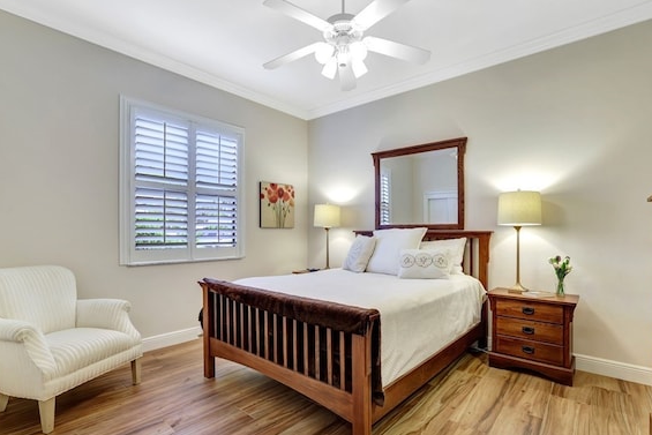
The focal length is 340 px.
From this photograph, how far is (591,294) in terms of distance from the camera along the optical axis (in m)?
2.77

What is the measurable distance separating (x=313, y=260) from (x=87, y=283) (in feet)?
8.80

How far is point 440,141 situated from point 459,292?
5.60 feet

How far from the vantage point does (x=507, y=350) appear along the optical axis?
2755 millimetres

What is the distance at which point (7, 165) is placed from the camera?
2.53 metres

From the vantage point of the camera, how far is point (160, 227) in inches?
132

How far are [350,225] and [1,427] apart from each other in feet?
11.5

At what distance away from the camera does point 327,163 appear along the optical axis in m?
4.71

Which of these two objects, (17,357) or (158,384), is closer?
(17,357)

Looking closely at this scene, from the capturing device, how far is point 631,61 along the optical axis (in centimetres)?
265

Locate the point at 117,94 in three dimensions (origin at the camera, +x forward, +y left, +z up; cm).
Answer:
(310, 188, 111)

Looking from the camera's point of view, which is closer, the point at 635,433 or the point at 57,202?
the point at 635,433

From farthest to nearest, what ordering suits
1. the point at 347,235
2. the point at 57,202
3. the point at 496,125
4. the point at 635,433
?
1. the point at 347,235
2. the point at 496,125
3. the point at 57,202
4. the point at 635,433

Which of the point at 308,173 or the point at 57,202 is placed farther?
the point at 308,173

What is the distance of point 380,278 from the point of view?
2.94 m

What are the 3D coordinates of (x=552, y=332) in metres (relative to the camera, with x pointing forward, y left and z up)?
(2.55, -1.73, -0.88)

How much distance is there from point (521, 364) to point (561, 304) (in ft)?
1.95

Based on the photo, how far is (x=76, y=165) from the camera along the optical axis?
2.87 meters

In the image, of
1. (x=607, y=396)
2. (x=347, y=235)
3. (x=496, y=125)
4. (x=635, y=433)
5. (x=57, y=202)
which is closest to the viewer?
(x=635, y=433)

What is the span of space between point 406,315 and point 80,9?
329 cm

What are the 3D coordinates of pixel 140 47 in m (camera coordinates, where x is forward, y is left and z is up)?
(3.21, 1.72, 1.57)

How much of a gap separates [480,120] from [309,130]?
2383mm

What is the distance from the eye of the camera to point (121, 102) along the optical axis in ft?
10.2
